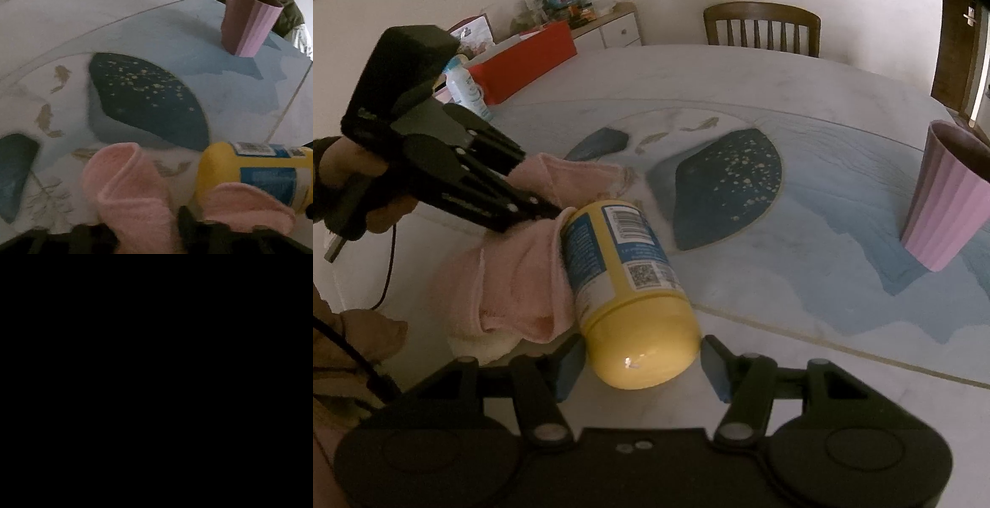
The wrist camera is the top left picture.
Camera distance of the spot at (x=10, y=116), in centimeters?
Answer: 23
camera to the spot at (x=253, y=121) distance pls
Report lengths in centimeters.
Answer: 27
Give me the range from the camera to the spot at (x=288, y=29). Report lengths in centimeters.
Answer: 57
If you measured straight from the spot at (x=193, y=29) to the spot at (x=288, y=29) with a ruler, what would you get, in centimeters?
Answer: 38
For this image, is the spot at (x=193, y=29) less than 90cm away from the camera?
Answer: Yep.
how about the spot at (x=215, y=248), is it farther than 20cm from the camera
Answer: Nope.
